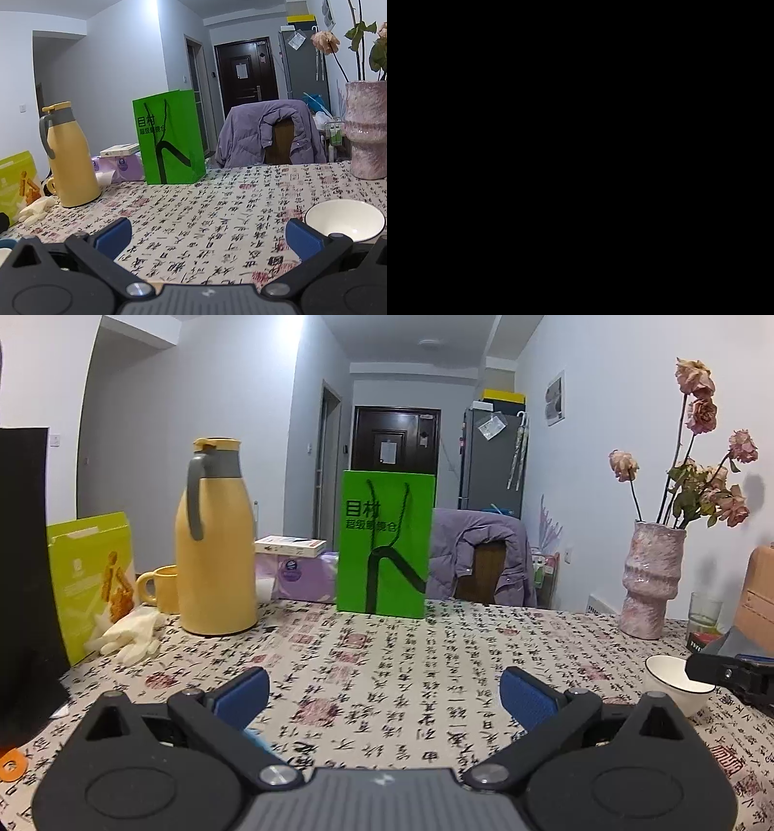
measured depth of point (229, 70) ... 4.79 m.
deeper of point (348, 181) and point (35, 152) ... Point (35, 152).
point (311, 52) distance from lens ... 2.58 m.
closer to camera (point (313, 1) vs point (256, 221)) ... Point (256, 221).
